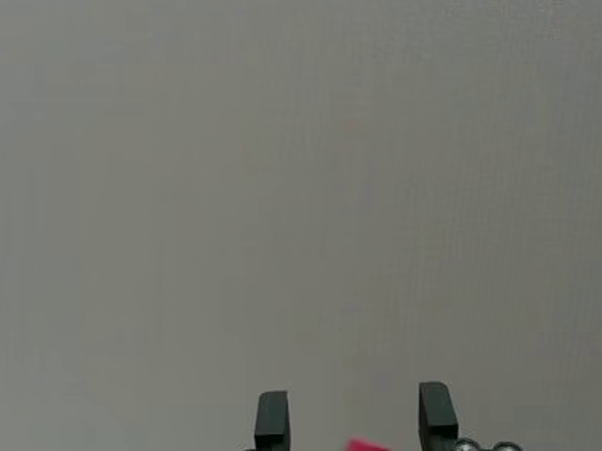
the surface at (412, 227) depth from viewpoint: 223 mm
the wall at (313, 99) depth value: 233 mm
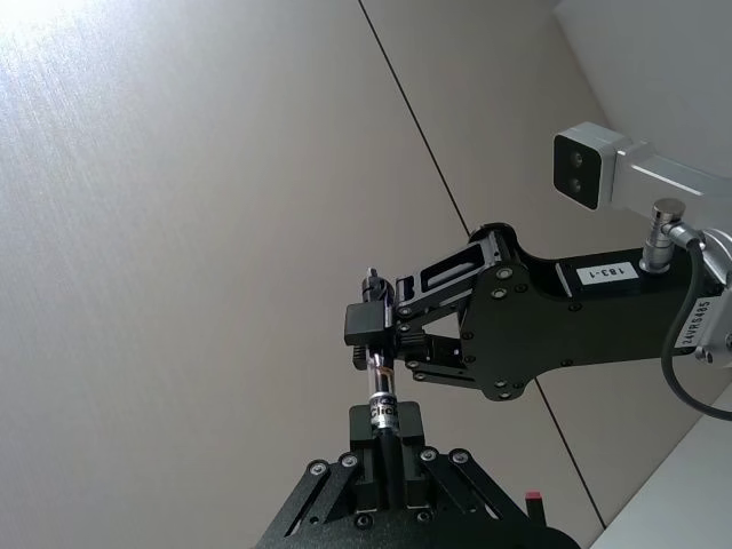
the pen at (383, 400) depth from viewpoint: 176 mm
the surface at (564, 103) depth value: 722 mm
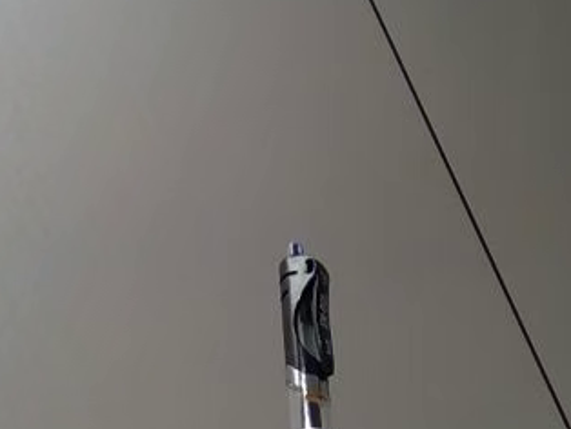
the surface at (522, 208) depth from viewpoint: 575 mm
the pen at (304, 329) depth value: 176 mm
